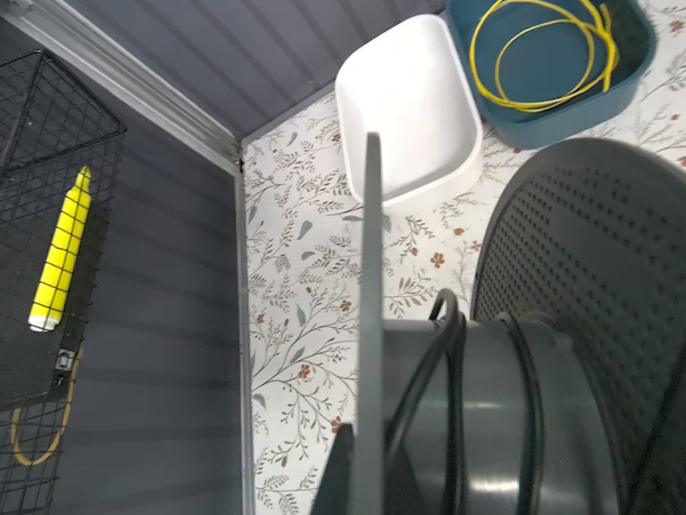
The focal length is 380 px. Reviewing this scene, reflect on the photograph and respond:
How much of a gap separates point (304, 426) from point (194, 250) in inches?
11.71

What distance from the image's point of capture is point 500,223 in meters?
0.16

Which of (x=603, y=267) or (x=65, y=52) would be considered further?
(x=65, y=52)

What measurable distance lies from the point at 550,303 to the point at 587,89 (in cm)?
39.4

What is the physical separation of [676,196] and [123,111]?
0.66 meters

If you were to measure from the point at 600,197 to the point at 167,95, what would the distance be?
67.7cm

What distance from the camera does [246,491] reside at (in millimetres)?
503

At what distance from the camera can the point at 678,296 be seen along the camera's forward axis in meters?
0.07

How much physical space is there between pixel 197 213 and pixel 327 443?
0.39 metres

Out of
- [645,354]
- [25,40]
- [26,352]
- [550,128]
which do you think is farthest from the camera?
[25,40]

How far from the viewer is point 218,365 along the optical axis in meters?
0.57

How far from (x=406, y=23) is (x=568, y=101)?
22.5cm

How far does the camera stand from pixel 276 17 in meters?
0.55

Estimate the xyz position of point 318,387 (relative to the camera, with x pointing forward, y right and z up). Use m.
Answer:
(0.474, -0.028, -0.142)

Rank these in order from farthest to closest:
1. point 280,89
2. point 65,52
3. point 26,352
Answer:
point 280,89 → point 65,52 → point 26,352

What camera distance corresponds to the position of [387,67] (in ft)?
1.74

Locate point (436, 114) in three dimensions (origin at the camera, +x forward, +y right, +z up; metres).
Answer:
(0.494, 0.126, 0.179)

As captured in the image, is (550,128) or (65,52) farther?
(65,52)

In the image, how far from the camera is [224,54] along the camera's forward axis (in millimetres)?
590

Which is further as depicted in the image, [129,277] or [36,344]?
[129,277]

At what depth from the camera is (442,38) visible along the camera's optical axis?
1.529 feet

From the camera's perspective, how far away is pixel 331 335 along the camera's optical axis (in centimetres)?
48.5

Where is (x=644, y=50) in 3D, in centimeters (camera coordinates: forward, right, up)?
(33.0, 28.3, 18.1)
